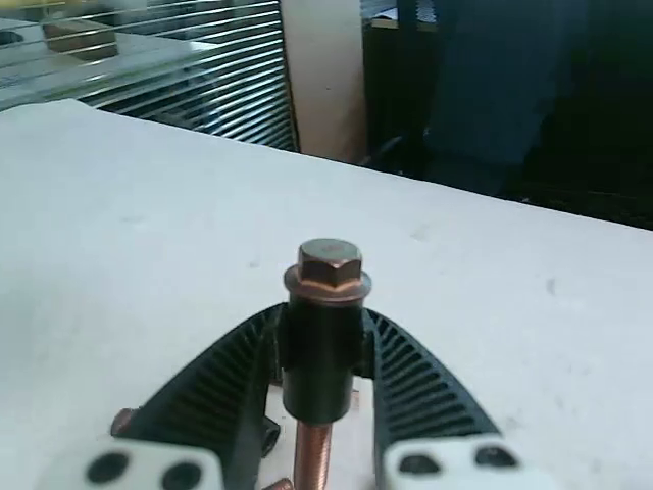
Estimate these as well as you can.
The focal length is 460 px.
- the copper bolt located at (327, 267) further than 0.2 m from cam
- No.
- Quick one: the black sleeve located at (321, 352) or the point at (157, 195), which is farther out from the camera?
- The point at (157, 195).
